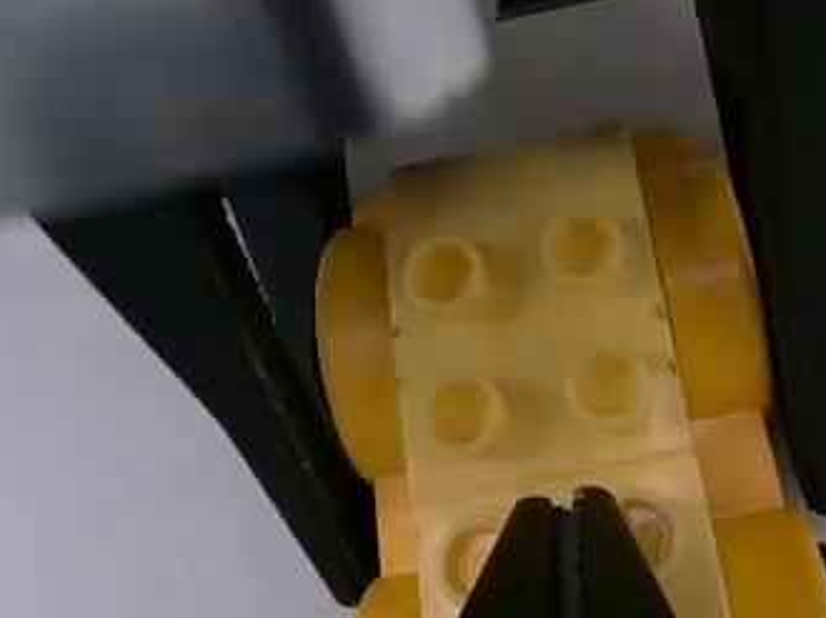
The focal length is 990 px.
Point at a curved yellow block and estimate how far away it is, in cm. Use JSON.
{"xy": [351, 278], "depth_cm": 11.7}
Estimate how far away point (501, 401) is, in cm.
10.9
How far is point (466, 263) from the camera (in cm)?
11.4
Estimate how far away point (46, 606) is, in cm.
14.7
